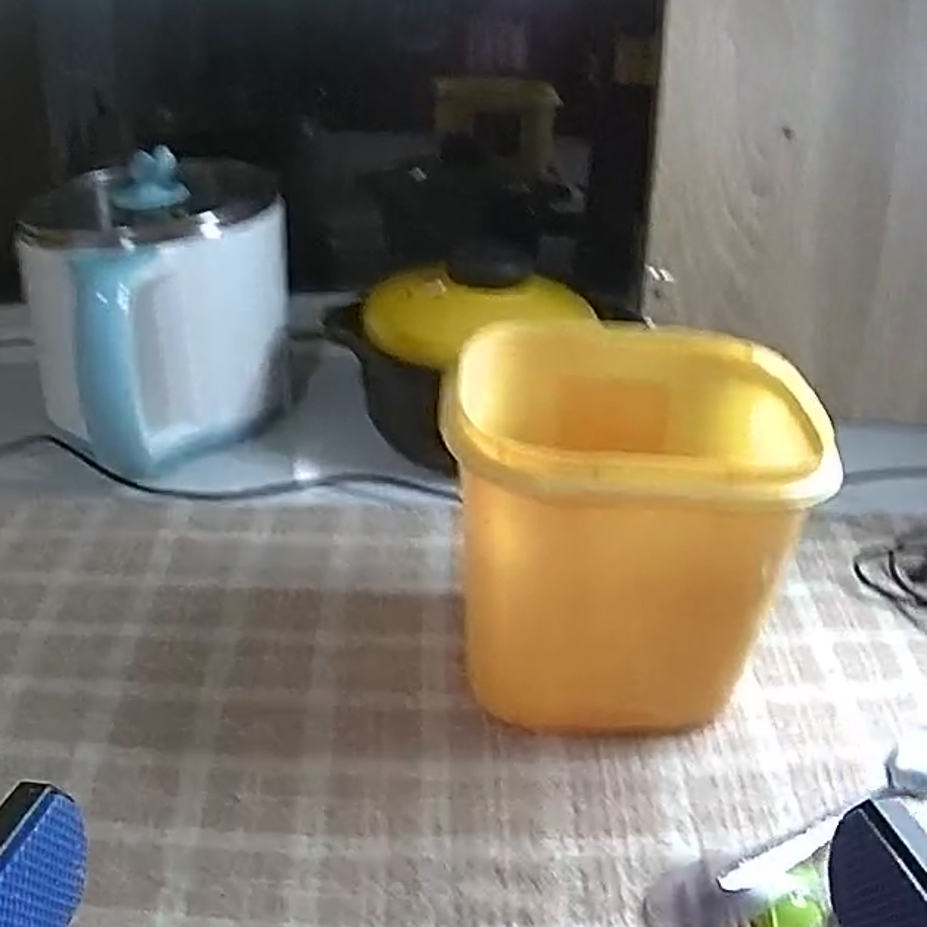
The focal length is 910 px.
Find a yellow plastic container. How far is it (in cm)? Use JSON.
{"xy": [644, 479], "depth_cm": 28.8}
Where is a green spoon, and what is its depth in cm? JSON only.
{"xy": [792, 917], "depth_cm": 30.0}
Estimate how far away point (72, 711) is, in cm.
37.2
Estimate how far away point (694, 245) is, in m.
0.562
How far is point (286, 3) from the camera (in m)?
0.562
